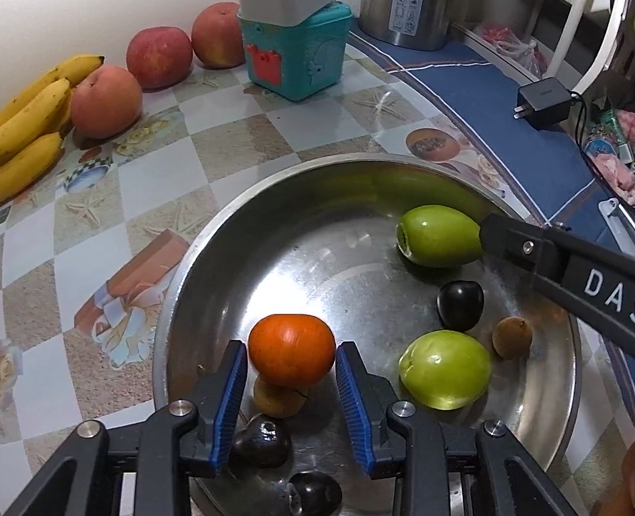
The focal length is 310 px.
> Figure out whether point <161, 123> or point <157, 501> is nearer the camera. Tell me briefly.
The closer one is point <157, 501>.
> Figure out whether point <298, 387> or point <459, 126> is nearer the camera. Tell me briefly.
The closer one is point <298, 387>.
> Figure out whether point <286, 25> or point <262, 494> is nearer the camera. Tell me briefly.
The closer one is point <262, 494>.
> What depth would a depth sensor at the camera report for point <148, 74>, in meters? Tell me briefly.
Maybe 0.241 m.
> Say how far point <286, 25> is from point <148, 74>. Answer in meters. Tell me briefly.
That's roughly 0.164 m.
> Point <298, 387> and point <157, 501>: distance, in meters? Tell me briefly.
Roughly 0.090 m.
